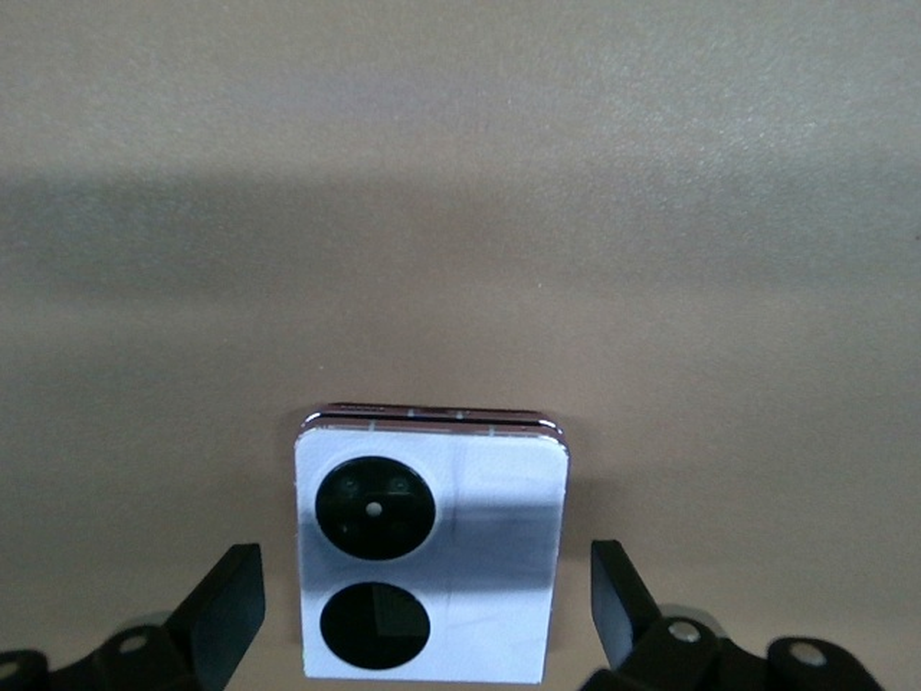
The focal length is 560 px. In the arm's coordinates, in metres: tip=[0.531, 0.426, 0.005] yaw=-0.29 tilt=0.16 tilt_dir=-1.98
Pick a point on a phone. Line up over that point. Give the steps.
Phone: at (433, 567)
Going straight down, the gripper lands at: (427, 550)
Gap right in the picture ≈ 0.002 m
Gap up in the picture ≈ 0.003 m
Picture right, in the arm's axes = (cos(yaw), sin(yaw)) = (cos(-0.29), sin(-0.29)) = (0.958, -0.286)
Picture up, in the arm's axes = (-sin(yaw), cos(yaw)) = (0.286, 0.958)
Move = gap right × picture right + gap up × picture up = 0.002 × (0.958, -0.286) + 0.003 × (0.286, 0.958) = (0.003, 0.002) m
New position = tip + move = (0.531, 0.426) + (0.003, 0.002) = (0.534, 0.428) m
Distance to move = √(0.003² + 0.002²) = 0.004 m
Already lined up (within 0.02 m)? 0.004 < 0.02, so yes
